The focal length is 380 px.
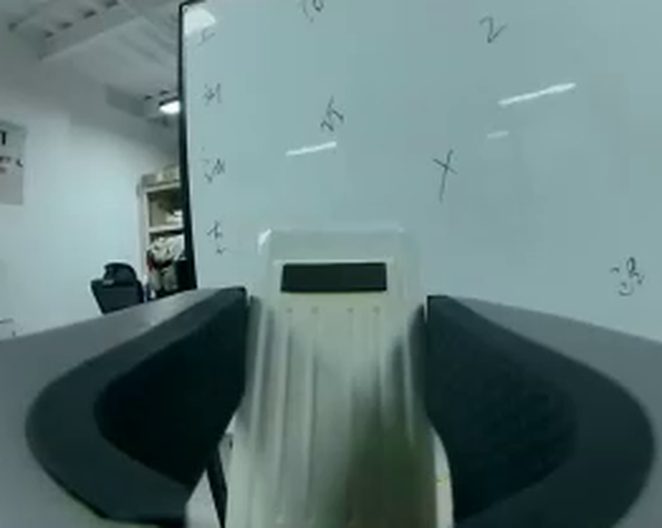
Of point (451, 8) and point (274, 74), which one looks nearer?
point (451, 8)

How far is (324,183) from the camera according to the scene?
0.65 metres

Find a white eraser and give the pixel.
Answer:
[334, 453]

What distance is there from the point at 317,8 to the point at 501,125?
1.362 ft

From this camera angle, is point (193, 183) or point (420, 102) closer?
point (420, 102)

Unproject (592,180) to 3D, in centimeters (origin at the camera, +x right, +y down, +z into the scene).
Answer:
(40.9, -10.2, 52.2)

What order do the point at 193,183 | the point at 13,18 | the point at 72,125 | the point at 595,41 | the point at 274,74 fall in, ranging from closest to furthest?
1. the point at 595,41
2. the point at 274,74
3. the point at 193,183
4. the point at 13,18
5. the point at 72,125

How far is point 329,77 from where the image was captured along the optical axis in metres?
0.62

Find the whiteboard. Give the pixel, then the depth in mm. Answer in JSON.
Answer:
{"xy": [511, 137], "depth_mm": 549}

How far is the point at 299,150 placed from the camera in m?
0.66

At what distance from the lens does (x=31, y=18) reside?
201.2cm

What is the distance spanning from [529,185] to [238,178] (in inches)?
20.02

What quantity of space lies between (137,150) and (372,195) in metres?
3.68

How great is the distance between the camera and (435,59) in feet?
1.85

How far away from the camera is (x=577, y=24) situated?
1.582 ft

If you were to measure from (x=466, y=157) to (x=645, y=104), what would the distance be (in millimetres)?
320

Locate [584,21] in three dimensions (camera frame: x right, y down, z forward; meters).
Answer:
(0.443, -0.374, 0.477)

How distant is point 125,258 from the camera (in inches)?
136.91

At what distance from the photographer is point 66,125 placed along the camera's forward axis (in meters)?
2.72
